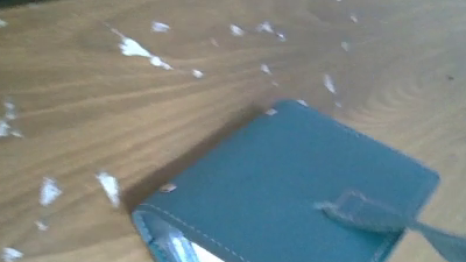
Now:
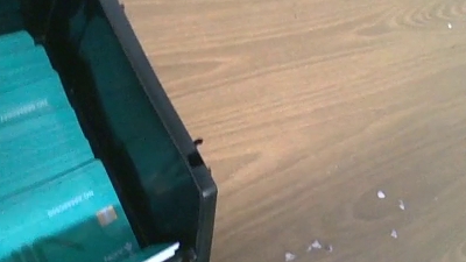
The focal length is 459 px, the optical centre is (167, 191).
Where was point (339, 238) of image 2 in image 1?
[292, 28]
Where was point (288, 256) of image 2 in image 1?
[234, 30]
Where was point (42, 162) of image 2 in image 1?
out of view
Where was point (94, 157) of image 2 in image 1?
out of view
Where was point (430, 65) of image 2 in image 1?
out of view
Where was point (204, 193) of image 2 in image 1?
out of view
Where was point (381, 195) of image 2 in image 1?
out of view
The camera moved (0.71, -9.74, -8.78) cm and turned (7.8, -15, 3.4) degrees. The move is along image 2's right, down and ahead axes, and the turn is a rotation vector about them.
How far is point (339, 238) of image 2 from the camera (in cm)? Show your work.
Match in image 1: (292, 28)
Lens distortion: small
Without the rotation = (292, 28) rotated by (-7.8, 15, -3.4) degrees = (417, 71)
Disparity in y = 71 - 238 = -167 px
Pixels from centre = 71 - 191 = -120 px
Depth = (focal length × move down - pixels from centre × move ahead) / disparity = (459 × (-9.74) - (-120) × (-8.78)) / (-167) = (-4470.66 - 1053.6) / (-167) = -5524.26 / (-167) = 33.1 cm
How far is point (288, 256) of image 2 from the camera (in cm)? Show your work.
Match in image 1: (234, 30)
Lens distortion: small
Without the rotation = (234, 30) rotated by (-7.8, 15, -3.4) degrees = (351, 81)
Disparity in y = 81 - 256 = -175 px
Pixels from centre = 81 - 191 = -110 px
Depth = (focal length × move down - pixels from centre × move ahead) / disparity = (459 × (-9.74) - (-110) × (-8.78)) / (-175) = (-4470.66 - 965.8) / (-175) = -5436.46 / (-175) = 31.1 cm
